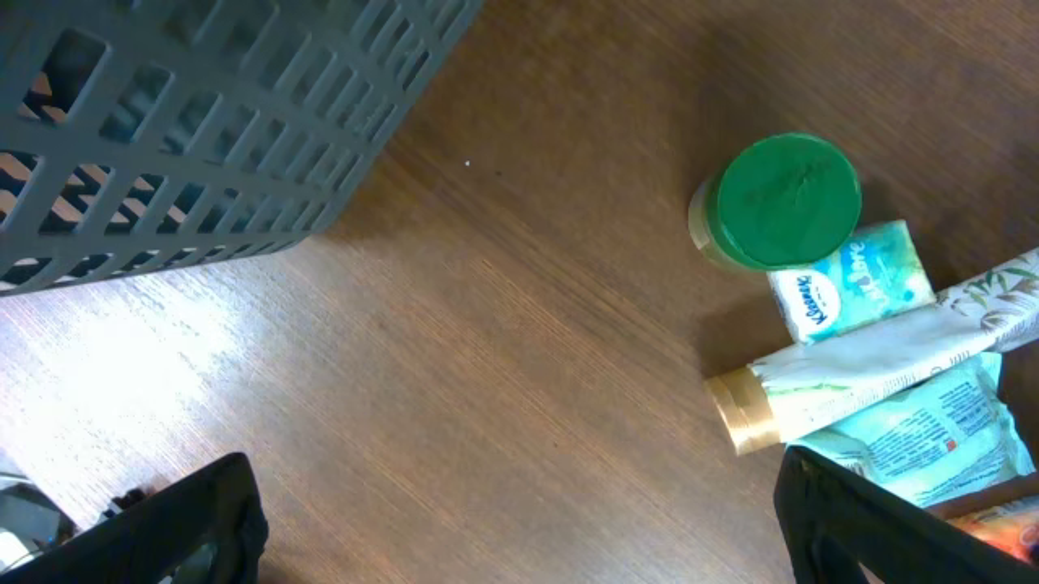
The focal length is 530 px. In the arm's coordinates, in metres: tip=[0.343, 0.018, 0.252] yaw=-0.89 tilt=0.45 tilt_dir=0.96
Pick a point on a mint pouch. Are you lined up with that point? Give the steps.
Mint pouch: pixel (864, 284)
Going straight down, the gripper lands at: (573, 336)
Offset right in the image ≈ 0.165 m
Offset up in the image ≈ 0.036 m
Image right, in the arm's axes = (cos(yaw), sin(yaw)) = (cos(-0.89), sin(-0.89)) = (0.629, -0.777)
Image up, in the arm's axes = (-sin(yaw), cos(yaw)) = (0.777, 0.629)
Move = offset right × image right + offset up × image up = 0.165 × (0.629, -0.777) + 0.036 × (0.777, 0.629) = (0.132, -0.106) m
Target = tip + move = (0.343, 0.018) + (0.132, -0.106) = (0.475, -0.088) m
Length of the move = √(0.132² + (-0.106)²) = 0.169 m
Lined up (within 0.02 m)? 0.169 ≥ 0.02, so no
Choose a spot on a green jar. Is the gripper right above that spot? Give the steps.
Green jar: pixel (773, 211)
Going straight down, the gripper lands at: (573, 336)
Offset right in the image ≈ 0.099 m
Offset up in the image ≈ 0.071 m
Image right, in the arm's axes = (cos(yaw), sin(yaw)) = (cos(-0.89), sin(-0.89)) = (0.629, -0.777)
Image up, in the arm's axes = (-sin(yaw), cos(yaw)) = (0.777, 0.629)
Move = offset right × image right + offset up × image up = 0.099 × (0.629, -0.777) + 0.071 × (0.777, 0.629) = (0.117, -0.032) m
Target = tip + move = (0.343, 0.018) + (0.117, -0.032) = (0.460, -0.014) m
Length of the move = √(0.117² + (-0.032)²) = 0.121 m
Lined up (within 0.02 m)? 0.121 ≥ 0.02, so no
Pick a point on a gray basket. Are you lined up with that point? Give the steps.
Gray basket: pixel (200, 120)
Going straight down, the gripper lands at: (573, 336)
Offset right in the image ≈ -0.125 m
Offset up in the image ≈ 0.092 m
Image right, in the arm's axes = (cos(yaw), sin(yaw)) = (cos(-0.89), sin(-0.89)) = (0.629, -0.777)
Image up, in the arm's axes = (-sin(yaw), cos(yaw)) = (0.777, 0.629)
Move = offset right × image right + offset up × image up = -0.125 × (0.629, -0.777) + 0.092 × (0.777, 0.629) = (-0.007, 0.155) m
Target = tip + move = (0.343, 0.018) + (-0.007, 0.155) = (0.336, 0.173) m
Length of the move = √((-0.007)² + 0.155²) = 0.155 m
Lined up (within 0.02 m)? 0.155 ≥ 0.02, so no
